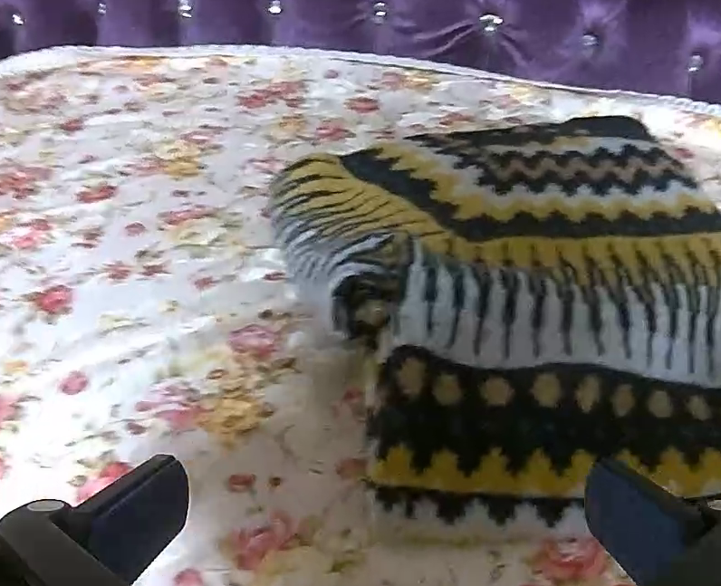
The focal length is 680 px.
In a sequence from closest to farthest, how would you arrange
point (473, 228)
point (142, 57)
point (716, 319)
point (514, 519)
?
point (514, 519), point (716, 319), point (473, 228), point (142, 57)

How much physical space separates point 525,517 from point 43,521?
0.581 feet

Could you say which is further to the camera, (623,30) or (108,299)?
(623,30)

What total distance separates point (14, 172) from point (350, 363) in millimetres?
292

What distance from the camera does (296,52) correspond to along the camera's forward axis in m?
0.576

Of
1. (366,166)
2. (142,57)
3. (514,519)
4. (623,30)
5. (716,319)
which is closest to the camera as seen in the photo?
(514,519)

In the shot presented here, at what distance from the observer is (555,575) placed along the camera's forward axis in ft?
0.702

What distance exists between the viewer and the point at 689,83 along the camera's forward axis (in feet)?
1.727

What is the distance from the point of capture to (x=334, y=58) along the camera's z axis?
0.567m

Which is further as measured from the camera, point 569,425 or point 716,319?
point 716,319

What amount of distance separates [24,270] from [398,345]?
22.7cm

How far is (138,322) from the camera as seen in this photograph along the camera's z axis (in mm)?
315

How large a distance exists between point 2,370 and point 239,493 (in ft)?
0.445

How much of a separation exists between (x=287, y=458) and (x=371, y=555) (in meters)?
0.054

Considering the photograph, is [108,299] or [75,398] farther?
[108,299]

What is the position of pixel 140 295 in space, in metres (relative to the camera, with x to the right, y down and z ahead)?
(-0.111, 0.001, 0.330)

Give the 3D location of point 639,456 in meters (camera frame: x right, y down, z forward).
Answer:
(0.100, 0.059, 0.224)

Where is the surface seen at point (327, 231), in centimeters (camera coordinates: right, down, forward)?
(-1.4, -2.6, 28.6)

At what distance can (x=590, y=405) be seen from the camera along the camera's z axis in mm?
233

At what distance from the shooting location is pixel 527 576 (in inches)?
8.43

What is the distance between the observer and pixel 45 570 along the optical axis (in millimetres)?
76

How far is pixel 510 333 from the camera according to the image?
9.53 inches

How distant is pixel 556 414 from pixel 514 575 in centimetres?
5.9
